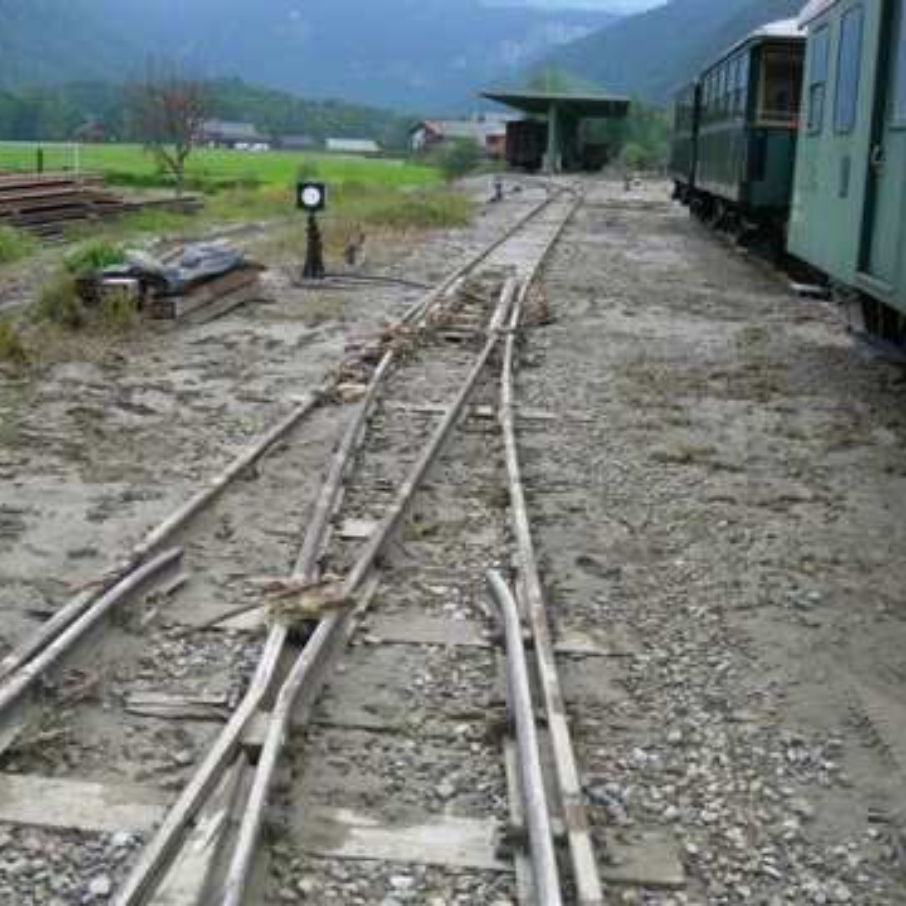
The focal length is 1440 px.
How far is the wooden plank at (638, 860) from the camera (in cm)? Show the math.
Edge pixels: (601, 865), (684, 865)
Real size ≈ 22.0 cm
Apparent size = 684 − 601 = 83 px
Depth = focal length × real size ÷ apparent size = 1440 × 22.0 ÷ 83 = 381.7 cm
